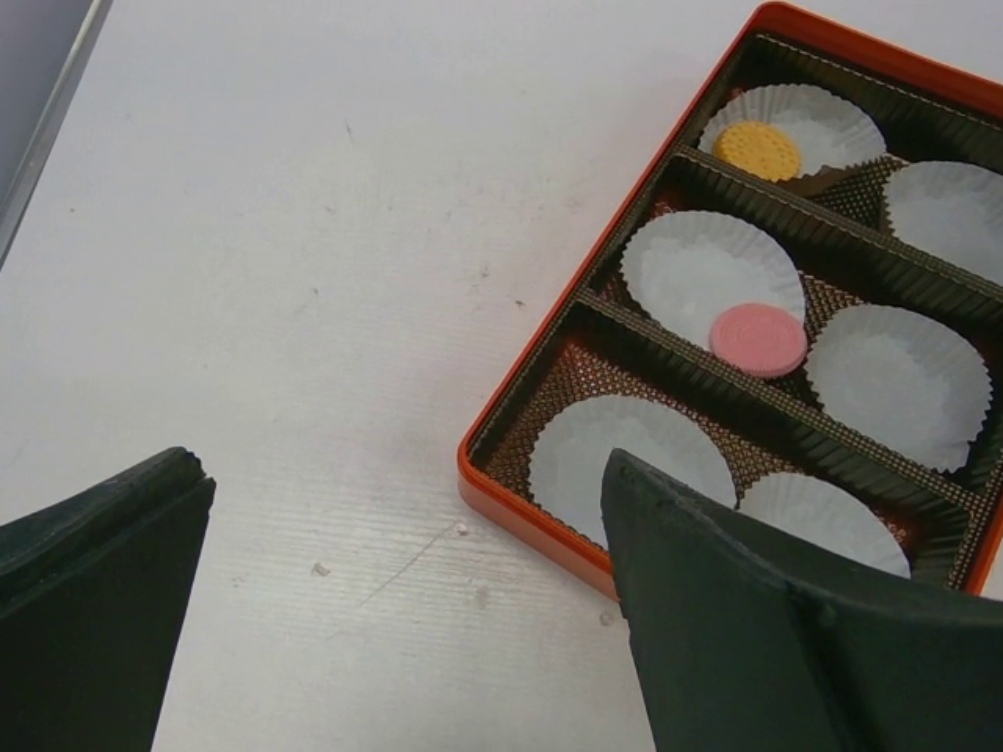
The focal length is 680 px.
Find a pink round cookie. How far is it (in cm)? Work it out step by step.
Pixel: (759, 340)
Endpoints: (718, 318), (802, 360)
Span in the image = √((802 - 718)² + (360 - 318)²) = 94 px
True span ≈ 4.4 cm
Distance = focal length · true span / span in the image = 680 · 4.4 / 94 = 31.8 cm
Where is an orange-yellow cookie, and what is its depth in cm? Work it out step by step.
Pixel: (754, 148)
Endpoints: (723, 132), (800, 166)
Span in the image = √((800 - 723)² + (166 - 132)²) = 84 px
True span ≈ 4.7 cm
Distance = focal length · true span / span in the image = 680 · 4.7 / 84 = 38.0 cm
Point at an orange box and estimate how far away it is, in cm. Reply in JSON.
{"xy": [948, 116], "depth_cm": 35.9}
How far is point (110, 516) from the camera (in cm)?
10.5
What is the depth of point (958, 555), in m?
0.269
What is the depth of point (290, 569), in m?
0.330
